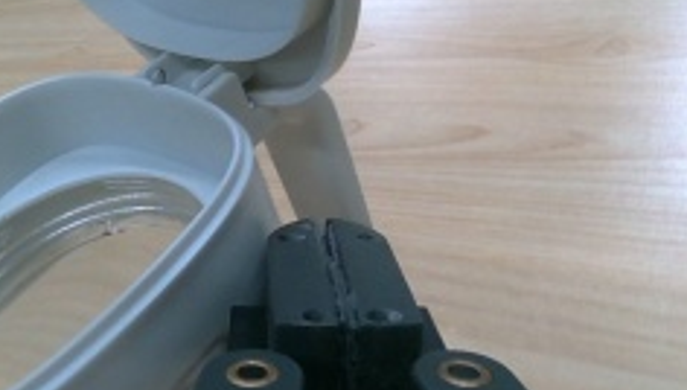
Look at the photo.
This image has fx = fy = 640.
What depth would a depth sensor at the camera report for pixel (406,13)? Tell me briefly. Answer: Roughly 0.335m.
i need the depth for pixel (260,117)
Tell me briefly. Answer: Maybe 0.126m.
For this image, determine the depth of pixel (464,106). Answer in a sentence. Answer: It's 0.266m away.
Identify the one closer to the camera: pixel (248,187) or pixel (443,7). Answer in a sentence. Answer: Pixel (248,187) is nearer the lens.
Compare the depth of pixel (307,74) and pixel (109,152); which is closer to the camera? Tell me briefly. Answer: Going with pixel (307,74).
